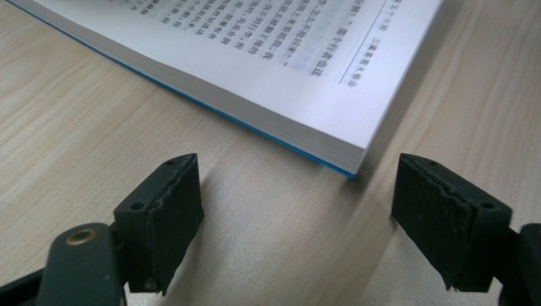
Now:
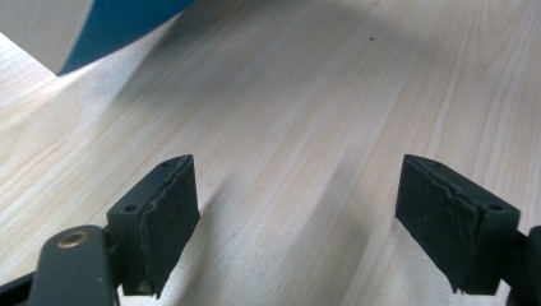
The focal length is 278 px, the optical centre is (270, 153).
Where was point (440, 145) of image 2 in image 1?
[456, 75]
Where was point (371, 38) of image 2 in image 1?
out of view
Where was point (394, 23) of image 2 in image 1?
out of view
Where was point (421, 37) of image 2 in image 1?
out of view
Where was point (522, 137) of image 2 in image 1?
out of view
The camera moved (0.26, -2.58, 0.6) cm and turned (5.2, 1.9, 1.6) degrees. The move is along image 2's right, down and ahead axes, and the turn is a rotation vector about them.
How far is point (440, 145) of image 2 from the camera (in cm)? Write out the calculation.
In image 1: (456, 75)
Lens distortion: small
With the camera's turn undone = (456, 75) rotated by (-5.2, -1.9, -1.6) degrees = (437, 98)
Shift in y = 98 − 145 = -47 px
Pixels from centre = 98 − 153 = -55 px
Depth = (focal length × move down − pixels from centre × move ahead) ÷ shift = (278 × (-2.58) − (-55) × 0.6) ÷ (-47) = (-717.24 − (-33)) ÷ (-47) = -684.24 ÷ (-47) = 14.6 cm
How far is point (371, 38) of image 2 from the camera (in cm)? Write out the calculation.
In image 1: out of view, so can't triangulate
Depth ≈ 17.9 cm
